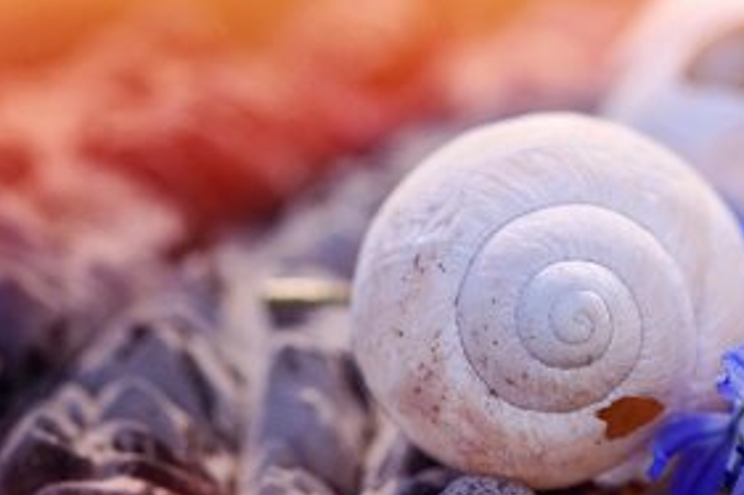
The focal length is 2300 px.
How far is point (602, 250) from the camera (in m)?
0.225
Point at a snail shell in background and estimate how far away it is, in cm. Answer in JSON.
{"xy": [549, 300], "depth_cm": 22.0}
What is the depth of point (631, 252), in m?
0.226
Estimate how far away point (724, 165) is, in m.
0.291
